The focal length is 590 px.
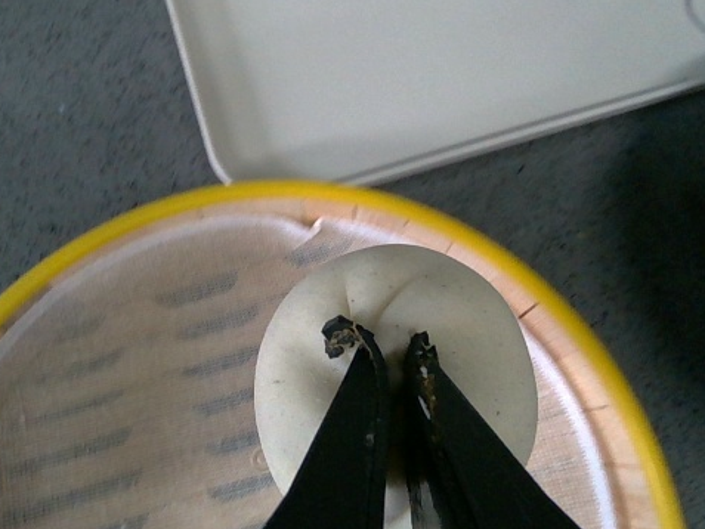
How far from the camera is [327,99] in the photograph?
26.7 cm

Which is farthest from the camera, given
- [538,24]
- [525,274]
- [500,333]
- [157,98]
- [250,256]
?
[538,24]

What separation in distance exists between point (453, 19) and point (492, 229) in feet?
0.372

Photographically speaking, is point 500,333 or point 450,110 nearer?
point 500,333

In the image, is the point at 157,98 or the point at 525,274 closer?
the point at 525,274

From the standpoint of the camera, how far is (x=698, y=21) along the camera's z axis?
29.4 centimetres

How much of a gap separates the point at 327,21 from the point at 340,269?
0.214 meters

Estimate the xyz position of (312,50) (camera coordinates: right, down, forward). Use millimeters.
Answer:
(-19, -102, 277)

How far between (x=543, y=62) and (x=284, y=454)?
24.4 centimetres

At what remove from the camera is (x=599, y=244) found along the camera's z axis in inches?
9.77

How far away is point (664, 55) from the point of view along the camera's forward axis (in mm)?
285

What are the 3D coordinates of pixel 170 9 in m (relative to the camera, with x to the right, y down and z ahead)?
(-0.085, -0.119, 0.268)

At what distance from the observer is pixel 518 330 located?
4.19 inches

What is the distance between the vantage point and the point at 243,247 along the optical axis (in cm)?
20.2

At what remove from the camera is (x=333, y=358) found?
0.098 metres

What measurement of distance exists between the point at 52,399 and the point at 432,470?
0.156 meters

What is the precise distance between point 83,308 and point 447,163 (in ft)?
0.511

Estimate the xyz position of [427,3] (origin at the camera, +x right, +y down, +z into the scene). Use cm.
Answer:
(3.8, -13.0, 29.0)

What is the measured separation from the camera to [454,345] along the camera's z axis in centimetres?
10.1

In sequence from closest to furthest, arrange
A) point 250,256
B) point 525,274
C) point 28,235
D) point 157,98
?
1. point 525,274
2. point 250,256
3. point 28,235
4. point 157,98

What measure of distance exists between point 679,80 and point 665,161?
0.047 meters

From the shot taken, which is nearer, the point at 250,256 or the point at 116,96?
the point at 250,256

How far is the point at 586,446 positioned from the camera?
0.185 meters
